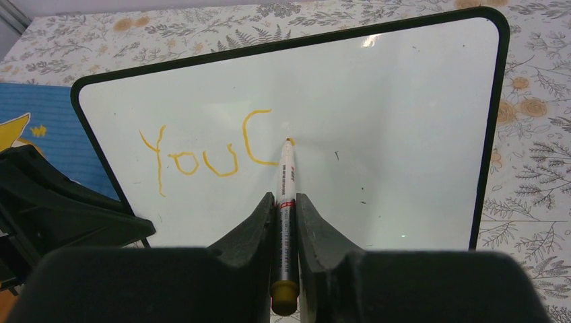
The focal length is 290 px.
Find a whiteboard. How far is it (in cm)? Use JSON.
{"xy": [375, 95], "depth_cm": 20.1}
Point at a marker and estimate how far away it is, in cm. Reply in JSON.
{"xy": [284, 282], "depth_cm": 9.0}
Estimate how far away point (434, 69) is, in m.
0.190
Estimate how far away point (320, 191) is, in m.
0.241
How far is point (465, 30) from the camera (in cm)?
17.9
